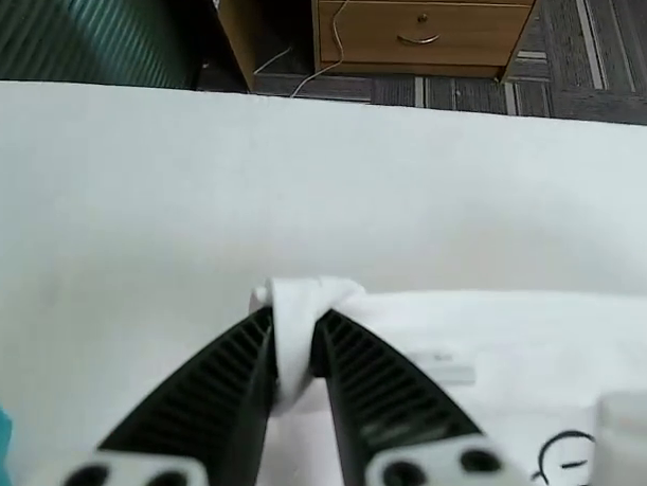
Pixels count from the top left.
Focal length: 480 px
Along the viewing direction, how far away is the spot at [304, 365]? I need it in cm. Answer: 12.8 cm.
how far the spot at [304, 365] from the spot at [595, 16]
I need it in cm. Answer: 174.3 cm.
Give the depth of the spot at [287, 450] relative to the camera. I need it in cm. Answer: 25.3 cm.
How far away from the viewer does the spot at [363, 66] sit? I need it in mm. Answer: 1340 mm.
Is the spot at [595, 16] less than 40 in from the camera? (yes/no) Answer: No.
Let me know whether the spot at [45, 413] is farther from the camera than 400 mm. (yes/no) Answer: No.
